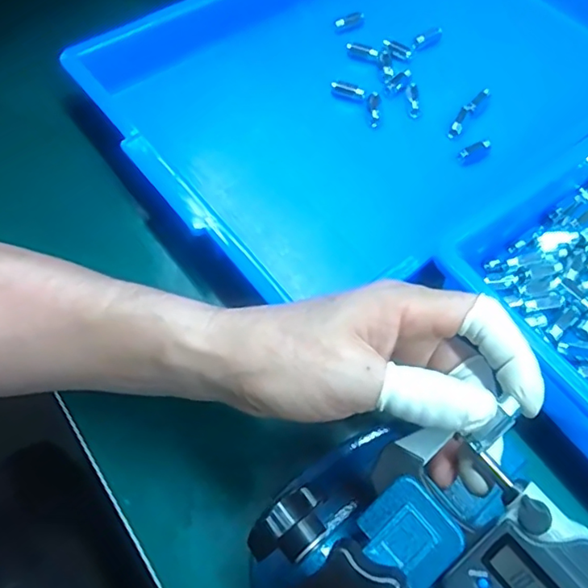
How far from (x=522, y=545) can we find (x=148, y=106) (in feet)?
1.277

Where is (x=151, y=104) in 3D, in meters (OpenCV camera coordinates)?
(-0.112, -0.150, 0.444)

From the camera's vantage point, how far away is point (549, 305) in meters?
0.349

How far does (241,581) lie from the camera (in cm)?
29.8

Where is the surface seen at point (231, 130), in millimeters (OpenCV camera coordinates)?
(-48, -127, 431)

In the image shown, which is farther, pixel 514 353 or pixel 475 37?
pixel 475 37

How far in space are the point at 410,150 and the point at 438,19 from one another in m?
0.151

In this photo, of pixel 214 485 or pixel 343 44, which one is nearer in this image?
pixel 214 485

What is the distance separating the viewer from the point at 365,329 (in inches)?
9.58

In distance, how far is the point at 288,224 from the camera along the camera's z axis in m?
0.388

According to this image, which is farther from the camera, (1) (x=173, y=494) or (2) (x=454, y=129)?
(2) (x=454, y=129)

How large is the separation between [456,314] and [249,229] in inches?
7.20

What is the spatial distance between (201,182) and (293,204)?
0.216 ft

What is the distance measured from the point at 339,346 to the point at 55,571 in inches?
12.67

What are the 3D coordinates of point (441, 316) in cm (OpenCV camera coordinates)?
(6.5, 1.0, 24.5)

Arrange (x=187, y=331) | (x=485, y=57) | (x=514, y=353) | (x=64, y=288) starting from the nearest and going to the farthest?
1. (x=514, y=353)
2. (x=187, y=331)
3. (x=64, y=288)
4. (x=485, y=57)

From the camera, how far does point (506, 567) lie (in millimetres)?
216

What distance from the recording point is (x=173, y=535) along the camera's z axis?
309 mm

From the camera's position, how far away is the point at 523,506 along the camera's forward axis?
21.7 centimetres

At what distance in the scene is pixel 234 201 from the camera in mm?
396

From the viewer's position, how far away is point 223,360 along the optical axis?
0.831 ft

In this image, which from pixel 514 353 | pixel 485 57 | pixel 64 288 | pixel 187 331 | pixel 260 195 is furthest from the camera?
pixel 485 57

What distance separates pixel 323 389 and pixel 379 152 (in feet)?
0.795
